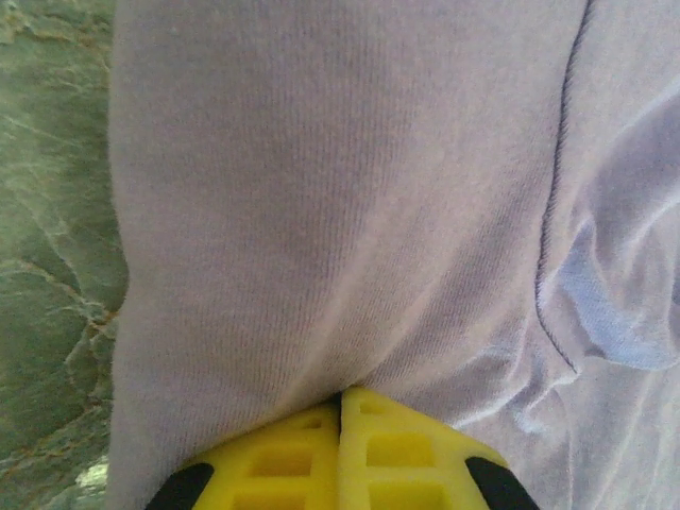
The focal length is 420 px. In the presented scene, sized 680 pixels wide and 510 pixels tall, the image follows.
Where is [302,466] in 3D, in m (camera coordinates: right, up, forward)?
(-0.005, -0.035, 0.069)

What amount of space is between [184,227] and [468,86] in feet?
0.181

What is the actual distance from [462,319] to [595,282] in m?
0.051

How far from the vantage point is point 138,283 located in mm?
69

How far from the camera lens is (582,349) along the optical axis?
12.8cm

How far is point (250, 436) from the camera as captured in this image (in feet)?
0.235

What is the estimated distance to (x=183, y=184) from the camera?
0.065m

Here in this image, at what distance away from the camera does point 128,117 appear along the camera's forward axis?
0.064 metres

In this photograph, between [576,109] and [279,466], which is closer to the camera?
[279,466]

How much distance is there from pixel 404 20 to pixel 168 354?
0.213 feet

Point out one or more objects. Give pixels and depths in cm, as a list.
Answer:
- T-shirt (340,191): 6.8 cm

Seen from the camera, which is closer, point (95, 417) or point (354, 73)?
point (354, 73)

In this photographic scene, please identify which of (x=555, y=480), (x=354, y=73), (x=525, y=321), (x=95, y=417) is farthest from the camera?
(x=555, y=480)

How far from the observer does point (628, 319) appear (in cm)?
12.4

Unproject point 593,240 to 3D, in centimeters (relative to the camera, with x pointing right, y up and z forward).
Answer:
(7.2, 0.4, 11.6)

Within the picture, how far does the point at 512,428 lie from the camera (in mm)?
121

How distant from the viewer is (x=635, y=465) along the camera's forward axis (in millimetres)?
167

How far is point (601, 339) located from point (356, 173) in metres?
0.107
